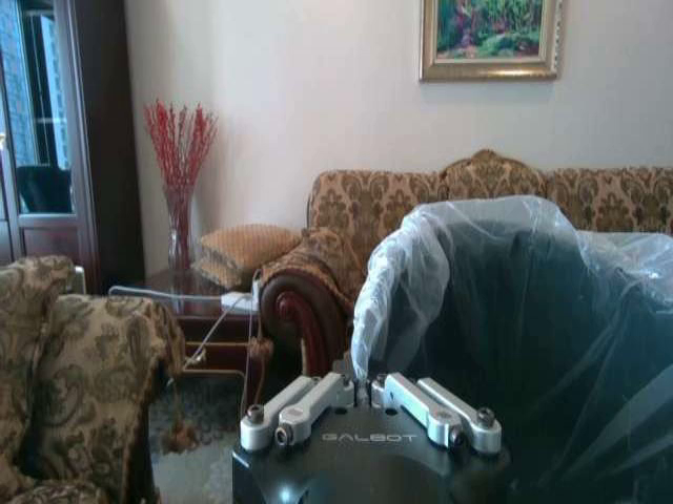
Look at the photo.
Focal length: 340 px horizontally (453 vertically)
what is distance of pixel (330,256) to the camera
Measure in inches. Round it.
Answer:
55 inches
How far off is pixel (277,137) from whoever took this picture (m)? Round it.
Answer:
2.09 meters
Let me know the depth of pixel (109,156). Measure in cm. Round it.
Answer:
190 centimeters
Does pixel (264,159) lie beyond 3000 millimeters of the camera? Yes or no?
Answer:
No
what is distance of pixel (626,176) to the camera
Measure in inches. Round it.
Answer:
69 inches
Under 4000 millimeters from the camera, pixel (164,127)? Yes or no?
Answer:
Yes
